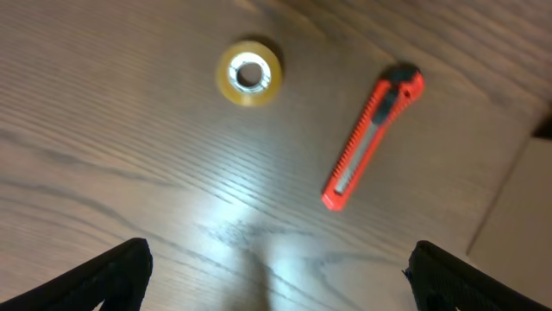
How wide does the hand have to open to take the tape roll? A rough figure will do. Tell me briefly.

Close to 57 millimeters.

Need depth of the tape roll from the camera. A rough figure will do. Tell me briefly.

239 millimeters from the camera.

